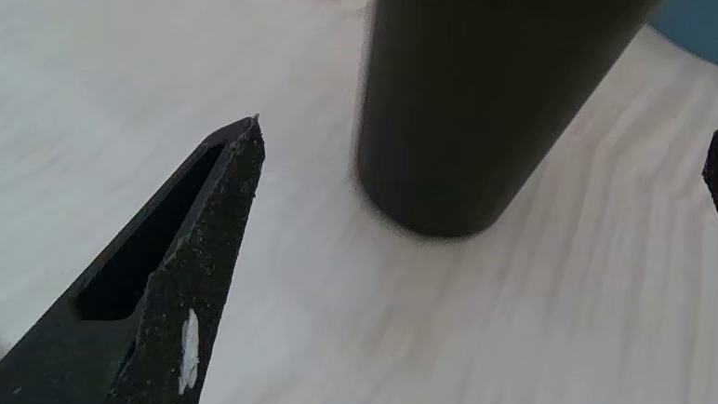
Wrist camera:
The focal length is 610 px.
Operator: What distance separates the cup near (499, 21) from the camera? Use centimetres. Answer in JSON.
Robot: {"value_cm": 14.4}
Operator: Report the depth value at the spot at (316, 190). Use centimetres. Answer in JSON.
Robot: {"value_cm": 22.7}
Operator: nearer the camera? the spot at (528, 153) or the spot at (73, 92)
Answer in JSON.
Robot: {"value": "spot at (528, 153)"}
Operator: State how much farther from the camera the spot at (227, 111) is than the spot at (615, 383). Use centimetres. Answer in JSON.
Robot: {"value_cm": 4.6}
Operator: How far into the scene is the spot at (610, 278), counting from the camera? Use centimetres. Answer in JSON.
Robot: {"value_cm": 22.3}
